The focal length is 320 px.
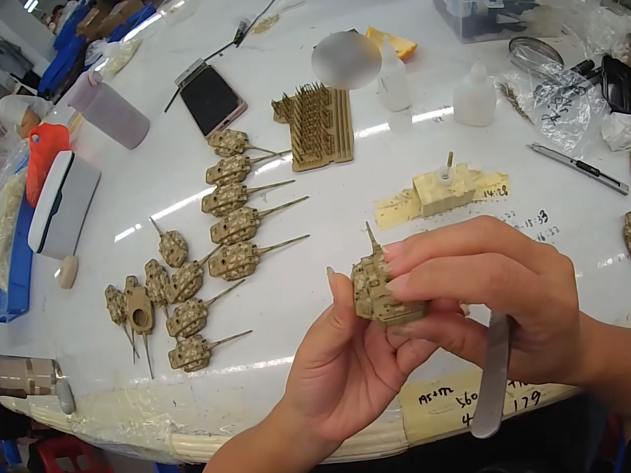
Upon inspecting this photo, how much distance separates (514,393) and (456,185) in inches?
7.83

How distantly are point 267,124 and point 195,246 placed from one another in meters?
0.18

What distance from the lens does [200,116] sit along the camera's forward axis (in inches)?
17.23

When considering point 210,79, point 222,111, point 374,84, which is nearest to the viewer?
point 374,84

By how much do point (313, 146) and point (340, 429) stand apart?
0.28m

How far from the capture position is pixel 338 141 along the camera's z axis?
13.54 inches

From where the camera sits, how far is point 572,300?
90mm

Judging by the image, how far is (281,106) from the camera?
38.3cm

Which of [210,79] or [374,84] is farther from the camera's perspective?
[210,79]

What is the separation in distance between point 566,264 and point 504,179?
0.20 metres

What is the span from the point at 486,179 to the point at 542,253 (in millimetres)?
199

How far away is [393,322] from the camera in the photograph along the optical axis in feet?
0.40

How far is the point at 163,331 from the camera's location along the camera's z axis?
0.36 metres

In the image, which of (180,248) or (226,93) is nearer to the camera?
(180,248)

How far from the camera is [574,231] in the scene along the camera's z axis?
0.761 feet

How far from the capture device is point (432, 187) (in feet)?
0.86

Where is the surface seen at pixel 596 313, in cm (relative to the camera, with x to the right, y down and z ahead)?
(26.4, 7.3, 20.4)

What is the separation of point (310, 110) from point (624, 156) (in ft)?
1.29

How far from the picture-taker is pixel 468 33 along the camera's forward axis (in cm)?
33.2

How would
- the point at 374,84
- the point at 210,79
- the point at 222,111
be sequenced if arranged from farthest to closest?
the point at 210,79
the point at 222,111
the point at 374,84

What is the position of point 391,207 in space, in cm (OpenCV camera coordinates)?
(7.4, -2.8, 30.3)

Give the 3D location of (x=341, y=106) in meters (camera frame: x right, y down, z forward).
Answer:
(0.028, -0.160, 0.362)
